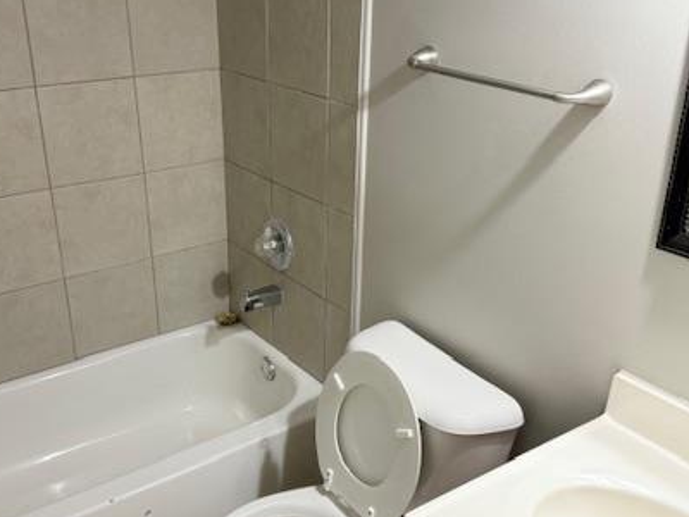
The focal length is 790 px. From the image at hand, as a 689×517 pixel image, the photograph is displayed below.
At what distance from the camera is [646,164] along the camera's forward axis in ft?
4.45

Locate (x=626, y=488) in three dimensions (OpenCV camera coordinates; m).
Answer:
(0.47, 0.39, 1.34)

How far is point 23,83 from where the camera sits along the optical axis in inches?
84.7

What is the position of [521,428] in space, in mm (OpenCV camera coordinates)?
(384, 370, 1725)

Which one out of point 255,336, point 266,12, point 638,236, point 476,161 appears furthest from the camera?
point 255,336

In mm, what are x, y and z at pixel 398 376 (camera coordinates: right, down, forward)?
(118, 259, 1725)

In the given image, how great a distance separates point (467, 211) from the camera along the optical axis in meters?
1.73

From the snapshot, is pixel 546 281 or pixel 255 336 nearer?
pixel 546 281

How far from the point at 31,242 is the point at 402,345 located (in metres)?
1.19

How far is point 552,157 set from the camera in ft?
4.97

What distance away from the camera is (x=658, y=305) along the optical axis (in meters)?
1.39

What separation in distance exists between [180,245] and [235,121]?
1.51 feet

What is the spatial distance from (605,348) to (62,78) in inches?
63.8

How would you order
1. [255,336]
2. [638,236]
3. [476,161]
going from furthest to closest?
[255,336], [476,161], [638,236]

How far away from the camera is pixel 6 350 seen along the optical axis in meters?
2.37

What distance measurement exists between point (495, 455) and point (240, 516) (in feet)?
2.05

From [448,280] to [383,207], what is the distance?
266 millimetres

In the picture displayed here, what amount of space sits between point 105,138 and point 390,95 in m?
0.95

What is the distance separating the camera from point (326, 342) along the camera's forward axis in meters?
2.32

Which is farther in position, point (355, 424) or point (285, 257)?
point (285, 257)

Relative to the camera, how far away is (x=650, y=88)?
1.32 metres

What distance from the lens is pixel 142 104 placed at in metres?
2.38
